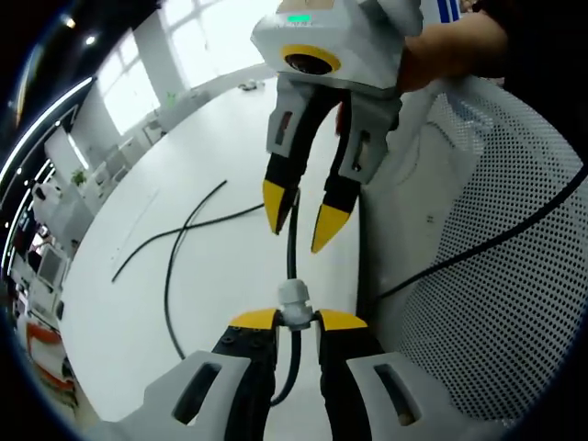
**I need to know: is pixel [171, 310] over 500 millimeters from the camera?**
nope

**What's the depth to pixel [233, 360] in mm? Number only.**
53

**Can you see whether pixel [341, 63] or pixel [345, 219] is farther from the camera?**
pixel [345, 219]

